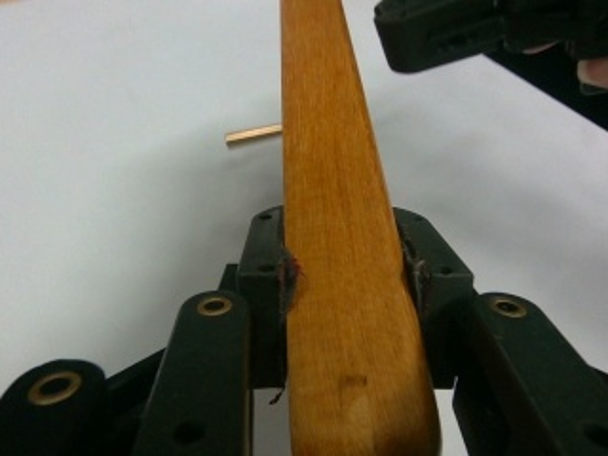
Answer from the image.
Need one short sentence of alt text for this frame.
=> A dark gripper holds a long varnished wooden bar above a pale surface.
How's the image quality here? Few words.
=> A bit soft and grainy, with dim lighting.
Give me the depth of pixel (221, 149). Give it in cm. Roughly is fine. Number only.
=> 25
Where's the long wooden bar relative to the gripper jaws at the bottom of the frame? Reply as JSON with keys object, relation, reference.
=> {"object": "long wooden bar", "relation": "between", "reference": "gripper jaws"}
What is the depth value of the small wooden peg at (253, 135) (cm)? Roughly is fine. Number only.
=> 26
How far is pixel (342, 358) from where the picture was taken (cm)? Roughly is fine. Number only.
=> 7
